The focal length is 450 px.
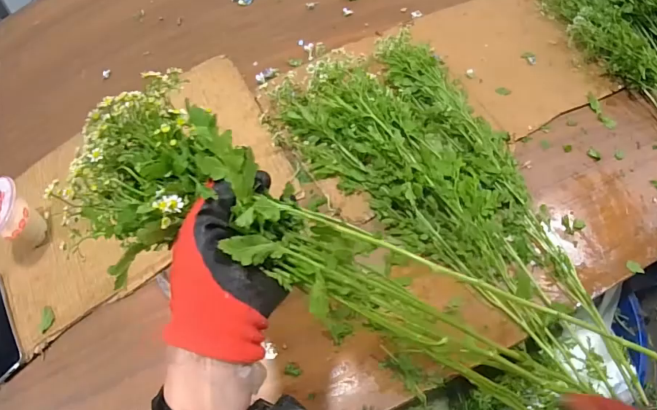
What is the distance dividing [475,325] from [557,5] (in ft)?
2.174

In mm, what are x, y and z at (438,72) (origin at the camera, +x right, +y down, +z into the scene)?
(153, -200, 630)

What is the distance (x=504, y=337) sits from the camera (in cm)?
51.9

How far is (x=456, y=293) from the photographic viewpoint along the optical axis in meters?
0.544

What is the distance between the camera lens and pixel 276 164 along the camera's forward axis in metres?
0.624

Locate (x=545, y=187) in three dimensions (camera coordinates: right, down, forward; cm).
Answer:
(31.4, -3.5, 60.6)

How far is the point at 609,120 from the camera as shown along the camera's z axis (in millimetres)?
667

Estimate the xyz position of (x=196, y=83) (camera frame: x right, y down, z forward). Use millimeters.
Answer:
(-218, -204, 697)

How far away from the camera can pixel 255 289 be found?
281 mm

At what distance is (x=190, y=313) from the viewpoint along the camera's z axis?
263 mm

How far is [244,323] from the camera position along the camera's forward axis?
27.0 cm

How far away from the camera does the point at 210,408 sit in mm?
265

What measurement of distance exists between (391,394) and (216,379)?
0.294m

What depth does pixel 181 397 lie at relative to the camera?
0.264 m

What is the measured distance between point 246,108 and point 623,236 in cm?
59.8
